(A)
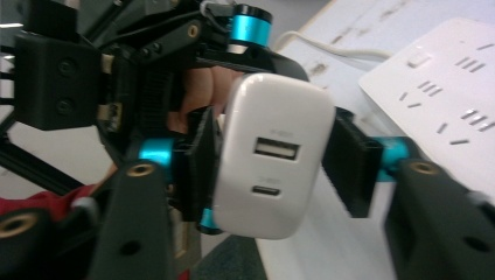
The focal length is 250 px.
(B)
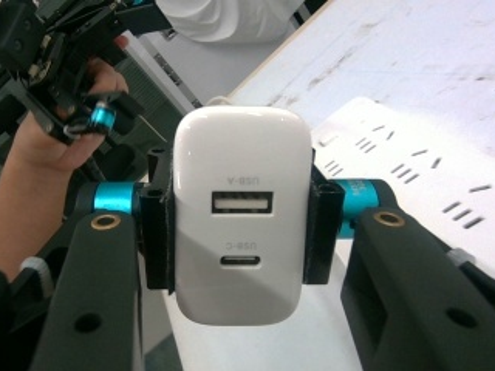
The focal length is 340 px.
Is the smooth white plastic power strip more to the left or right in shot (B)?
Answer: right
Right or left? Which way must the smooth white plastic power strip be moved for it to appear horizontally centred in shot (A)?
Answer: left
